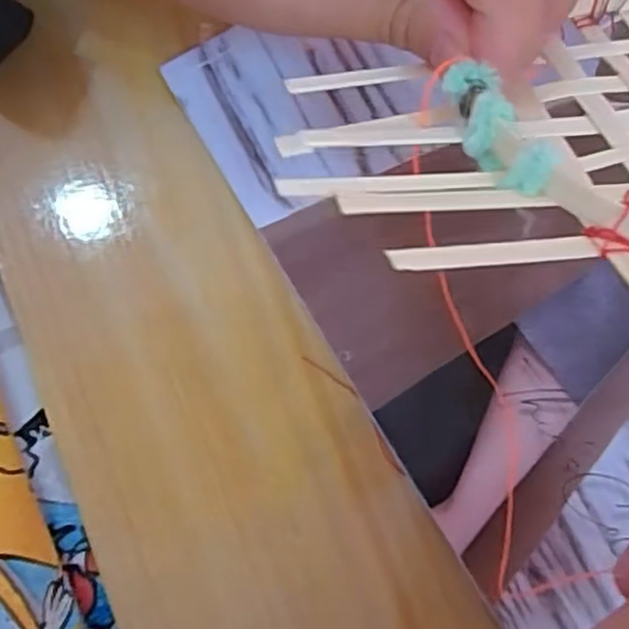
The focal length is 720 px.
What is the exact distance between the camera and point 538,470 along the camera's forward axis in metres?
0.239

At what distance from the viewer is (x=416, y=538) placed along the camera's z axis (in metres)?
0.244

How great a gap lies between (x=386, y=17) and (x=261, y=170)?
9.8 cm

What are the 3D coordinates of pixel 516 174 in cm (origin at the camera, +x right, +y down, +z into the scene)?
(3.9, -2.7, 13.2)

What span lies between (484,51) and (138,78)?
0.158 m

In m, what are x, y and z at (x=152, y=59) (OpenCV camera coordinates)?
(-0.058, -0.094, 0.263)

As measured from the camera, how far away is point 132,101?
26.2cm

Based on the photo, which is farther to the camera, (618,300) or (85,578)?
(85,578)

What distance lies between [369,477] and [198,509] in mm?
58

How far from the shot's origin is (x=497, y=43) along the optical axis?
5.58 inches

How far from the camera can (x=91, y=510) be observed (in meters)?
0.258

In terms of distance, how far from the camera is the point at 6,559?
0.740 ft

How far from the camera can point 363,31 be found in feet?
0.548

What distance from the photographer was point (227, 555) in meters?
0.253

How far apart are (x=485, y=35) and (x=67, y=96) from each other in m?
0.177

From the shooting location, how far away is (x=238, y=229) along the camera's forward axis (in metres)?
0.253

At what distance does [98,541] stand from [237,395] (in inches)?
2.49

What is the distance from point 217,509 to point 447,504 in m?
0.077

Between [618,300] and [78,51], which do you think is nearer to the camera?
[618,300]

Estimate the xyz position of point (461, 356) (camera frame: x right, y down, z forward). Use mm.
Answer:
(51, 13, 243)
